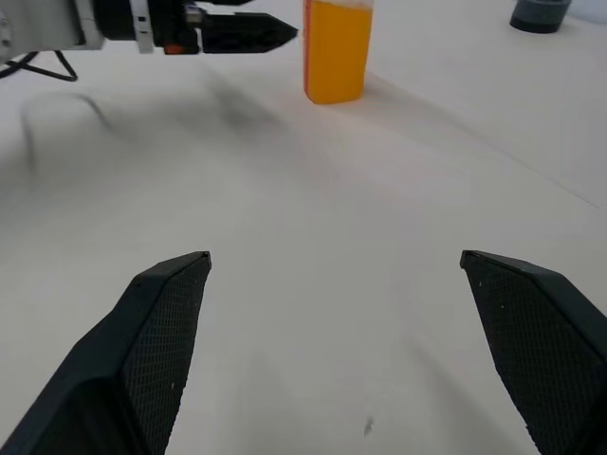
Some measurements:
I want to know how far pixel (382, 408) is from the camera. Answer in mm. roughly 154 mm
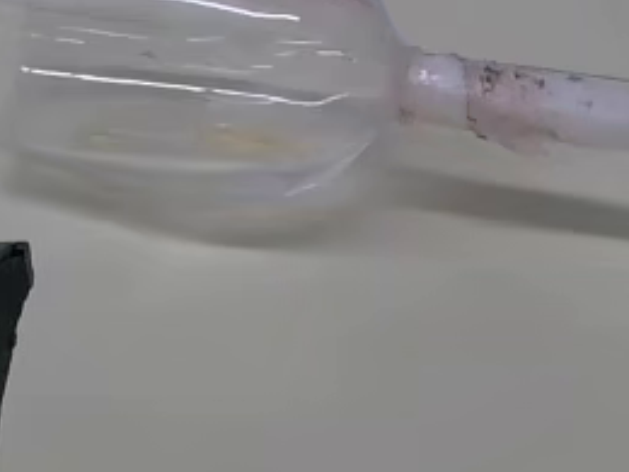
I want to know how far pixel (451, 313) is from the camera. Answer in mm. roughly 204 mm
